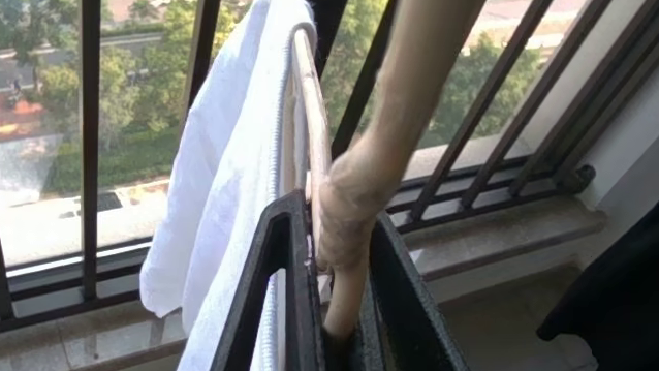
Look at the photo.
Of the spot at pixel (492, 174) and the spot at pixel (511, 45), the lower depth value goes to the spot at pixel (511, 45).
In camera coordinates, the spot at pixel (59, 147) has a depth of 0.69 m.
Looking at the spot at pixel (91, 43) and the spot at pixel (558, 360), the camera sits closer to the spot at pixel (91, 43).
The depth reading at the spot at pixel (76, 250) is 0.83 m.
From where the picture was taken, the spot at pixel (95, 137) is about 0.68 m away.
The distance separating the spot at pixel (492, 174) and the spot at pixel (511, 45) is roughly 0.31 m.
